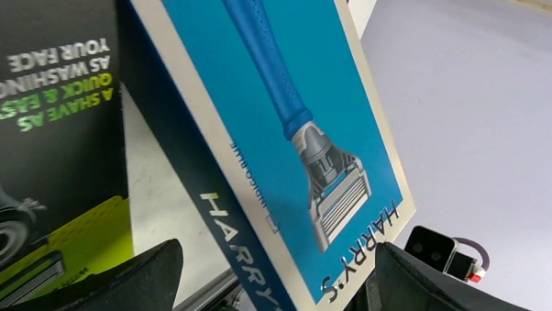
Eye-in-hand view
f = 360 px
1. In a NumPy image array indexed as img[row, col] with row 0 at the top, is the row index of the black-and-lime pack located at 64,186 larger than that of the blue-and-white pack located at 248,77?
yes
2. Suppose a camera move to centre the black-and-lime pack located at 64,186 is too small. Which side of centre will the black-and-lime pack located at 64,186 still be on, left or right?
left
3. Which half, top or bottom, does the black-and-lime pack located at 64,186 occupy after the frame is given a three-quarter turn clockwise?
bottom
